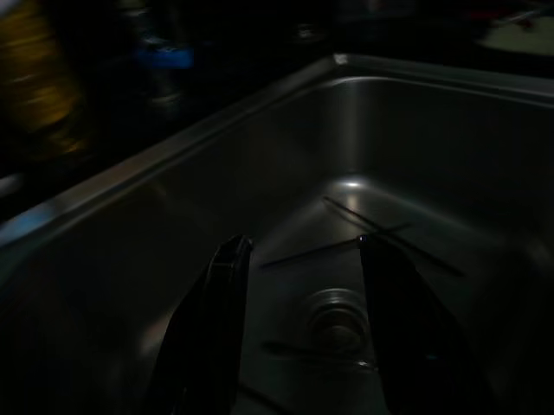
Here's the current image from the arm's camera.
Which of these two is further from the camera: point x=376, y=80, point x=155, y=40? point x=376, y=80
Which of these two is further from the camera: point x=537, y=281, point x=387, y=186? point x=387, y=186
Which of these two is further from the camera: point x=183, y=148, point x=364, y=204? point x=364, y=204
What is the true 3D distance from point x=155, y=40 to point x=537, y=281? 51.6 cm
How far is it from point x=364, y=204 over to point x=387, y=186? 4.4 cm
